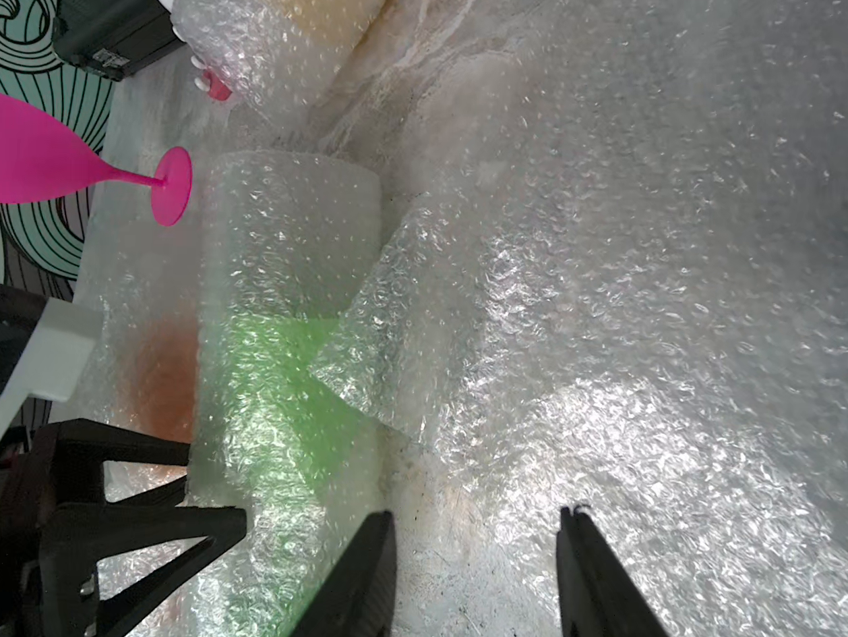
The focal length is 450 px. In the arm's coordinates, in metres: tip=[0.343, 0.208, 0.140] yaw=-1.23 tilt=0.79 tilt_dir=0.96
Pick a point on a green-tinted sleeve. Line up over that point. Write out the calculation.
Green-tinted sleeve: pixel (290, 231)
Where the gripper would land: (616, 442)
Error right in the picture ≈ -0.154 m
Error up in the picture ≈ 0.098 m
Picture right, in the arm's axes = (cos(yaw), sin(yaw)) = (cos(-1.23), sin(-1.23)) = (0.334, -0.942)
Picture up, in the arm's axes = (-sin(yaw), cos(yaw)) = (0.942, 0.334)
Move = error right × picture right + error up × picture up = -0.154 × (0.334, -0.942) + 0.098 × (0.942, 0.334) = (0.041, 0.178) m
Target = tip + move = (0.343, 0.208) + (0.041, 0.178) = (0.384, 0.386) m
Distance to move = √(0.041² + 0.178²) = 0.183 m
Already lined up (within 0.02 m)? 0.183 ≥ 0.02, so no
